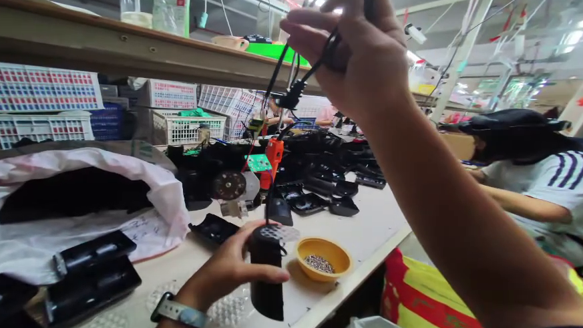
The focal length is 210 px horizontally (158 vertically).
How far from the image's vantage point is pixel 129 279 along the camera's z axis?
13.61 inches

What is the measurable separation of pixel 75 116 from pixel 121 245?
1516 mm

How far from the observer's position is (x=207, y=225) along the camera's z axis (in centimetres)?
53.8

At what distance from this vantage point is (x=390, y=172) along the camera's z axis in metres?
0.22

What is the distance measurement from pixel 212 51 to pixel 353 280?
2.018 ft

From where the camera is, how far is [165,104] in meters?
2.19

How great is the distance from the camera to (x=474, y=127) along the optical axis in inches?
40.71

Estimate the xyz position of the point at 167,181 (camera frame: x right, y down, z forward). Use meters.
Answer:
(-0.263, 0.051, 0.416)

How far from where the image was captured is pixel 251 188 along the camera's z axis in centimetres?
25.8

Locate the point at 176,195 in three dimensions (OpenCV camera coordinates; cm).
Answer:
(-25.5, 9.3, 43.9)

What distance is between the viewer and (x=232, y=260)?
0.26 metres

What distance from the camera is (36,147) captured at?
0.42 meters

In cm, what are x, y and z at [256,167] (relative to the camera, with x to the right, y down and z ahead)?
(-4.7, 0.5, 27.6)

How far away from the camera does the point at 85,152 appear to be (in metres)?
0.31

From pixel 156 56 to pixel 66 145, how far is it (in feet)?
1.70
